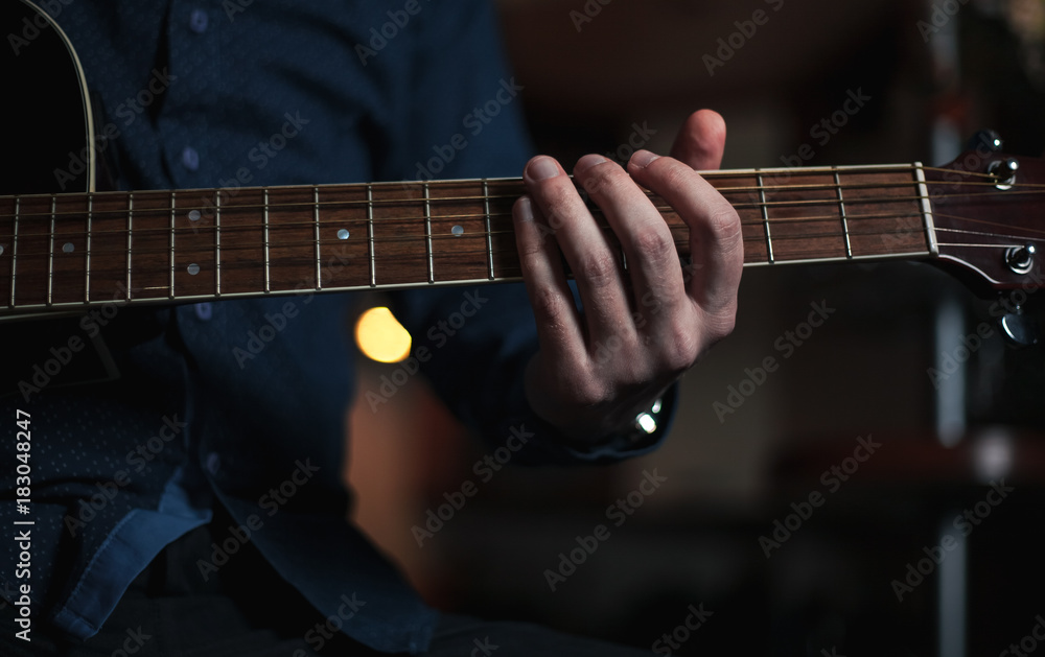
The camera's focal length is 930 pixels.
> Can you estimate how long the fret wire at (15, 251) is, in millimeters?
Best guess, 53 millimeters.
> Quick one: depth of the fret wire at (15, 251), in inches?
I'd say 17.5 inches.
